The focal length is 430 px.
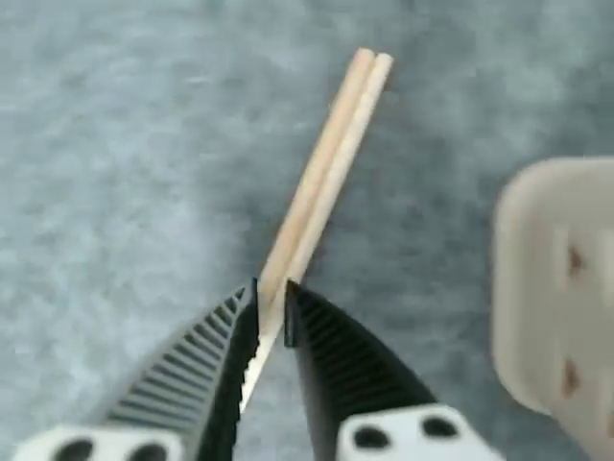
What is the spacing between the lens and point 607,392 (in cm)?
9.3

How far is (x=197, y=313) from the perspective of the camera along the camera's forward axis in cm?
13.8

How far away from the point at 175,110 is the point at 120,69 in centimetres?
2.1

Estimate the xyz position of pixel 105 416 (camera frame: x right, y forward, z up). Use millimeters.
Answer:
(-36, 77, -33)

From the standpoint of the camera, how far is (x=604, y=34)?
0.430 ft

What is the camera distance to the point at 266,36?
0.434 ft

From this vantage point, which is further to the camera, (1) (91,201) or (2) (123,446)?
(1) (91,201)

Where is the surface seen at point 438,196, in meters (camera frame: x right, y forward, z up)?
(0.041, 0.135, 0.011)

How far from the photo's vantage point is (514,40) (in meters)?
0.132

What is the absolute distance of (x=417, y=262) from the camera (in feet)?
0.449

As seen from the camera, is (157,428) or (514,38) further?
(514,38)

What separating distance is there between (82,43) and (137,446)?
0.119 m

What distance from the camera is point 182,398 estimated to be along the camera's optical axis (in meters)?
0.083

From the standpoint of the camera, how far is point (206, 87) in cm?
13.3

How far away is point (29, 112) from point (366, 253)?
11.3 cm

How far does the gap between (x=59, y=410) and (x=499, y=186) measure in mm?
156

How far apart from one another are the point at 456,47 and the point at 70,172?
124 millimetres

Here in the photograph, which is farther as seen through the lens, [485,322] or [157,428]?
[485,322]

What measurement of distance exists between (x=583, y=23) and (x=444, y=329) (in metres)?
0.103

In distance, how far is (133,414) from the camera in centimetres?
7.8

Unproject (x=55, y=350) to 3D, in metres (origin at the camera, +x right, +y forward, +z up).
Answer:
(-0.080, 0.139, -0.038)
